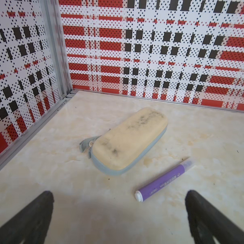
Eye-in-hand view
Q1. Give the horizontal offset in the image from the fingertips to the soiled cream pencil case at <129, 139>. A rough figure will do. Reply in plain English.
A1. Best guess: 0.02 metres right.

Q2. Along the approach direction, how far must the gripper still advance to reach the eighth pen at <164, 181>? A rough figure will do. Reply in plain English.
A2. Something like 0.09 metres.

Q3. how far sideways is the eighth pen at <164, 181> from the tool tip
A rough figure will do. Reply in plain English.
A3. Close to 0.07 metres right.

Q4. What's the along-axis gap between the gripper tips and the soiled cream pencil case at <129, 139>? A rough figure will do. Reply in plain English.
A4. 0.14 metres forward.

